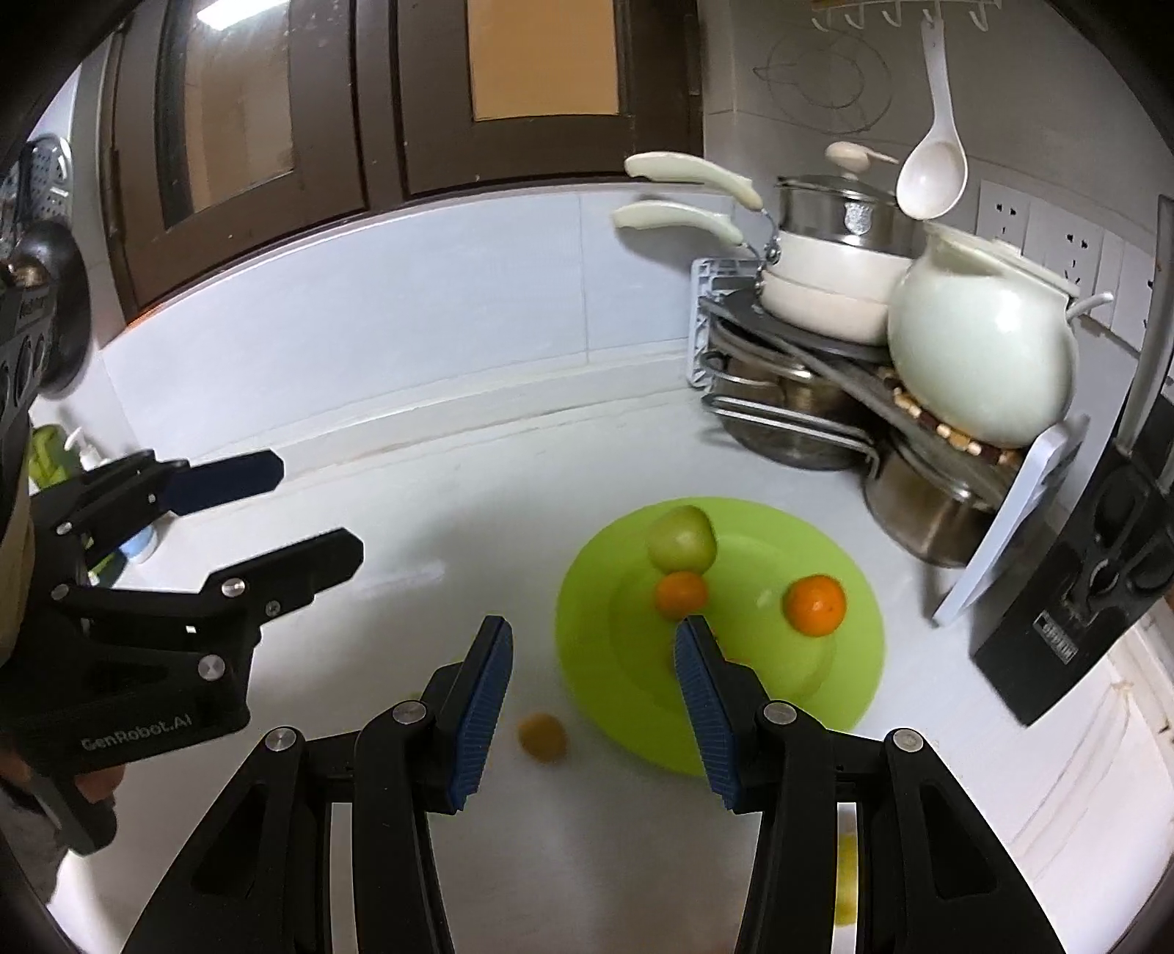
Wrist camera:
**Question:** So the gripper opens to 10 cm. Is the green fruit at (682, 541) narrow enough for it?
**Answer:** yes

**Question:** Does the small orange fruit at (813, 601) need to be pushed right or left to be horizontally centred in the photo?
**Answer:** left

